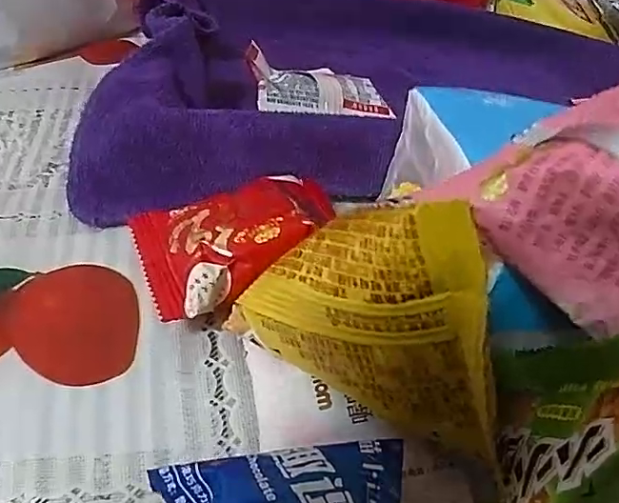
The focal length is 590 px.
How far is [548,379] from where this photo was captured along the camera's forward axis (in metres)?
0.13

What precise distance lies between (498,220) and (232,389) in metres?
0.08

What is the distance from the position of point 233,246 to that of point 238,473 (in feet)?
0.27

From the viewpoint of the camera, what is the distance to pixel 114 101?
208mm

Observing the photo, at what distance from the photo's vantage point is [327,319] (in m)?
0.12

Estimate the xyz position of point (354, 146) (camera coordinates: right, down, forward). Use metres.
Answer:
(0.016, -0.039, 0.213)

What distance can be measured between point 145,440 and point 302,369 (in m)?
0.05

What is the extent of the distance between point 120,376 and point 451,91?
13.7cm

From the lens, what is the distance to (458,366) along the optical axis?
106 millimetres

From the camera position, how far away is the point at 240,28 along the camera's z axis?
0.36 meters

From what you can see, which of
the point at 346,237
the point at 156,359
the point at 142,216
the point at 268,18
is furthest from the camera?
the point at 268,18

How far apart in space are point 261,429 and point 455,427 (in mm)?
48

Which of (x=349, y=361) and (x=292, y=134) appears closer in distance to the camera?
(x=349, y=361)

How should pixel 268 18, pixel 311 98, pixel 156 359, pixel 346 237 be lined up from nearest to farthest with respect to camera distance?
pixel 346 237, pixel 156 359, pixel 311 98, pixel 268 18

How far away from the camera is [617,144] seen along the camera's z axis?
0.10m

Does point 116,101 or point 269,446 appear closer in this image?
point 269,446

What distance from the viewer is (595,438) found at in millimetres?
101

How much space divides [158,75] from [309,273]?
0.14 meters

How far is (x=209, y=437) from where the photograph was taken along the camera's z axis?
144 mm

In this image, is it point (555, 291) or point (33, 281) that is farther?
point (33, 281)

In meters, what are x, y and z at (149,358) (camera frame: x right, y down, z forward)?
(-0.046, 0.030, 0.162)

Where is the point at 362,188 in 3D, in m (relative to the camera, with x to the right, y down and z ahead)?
(0.020, -0.025, 0.223)

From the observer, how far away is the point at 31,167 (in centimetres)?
23.5
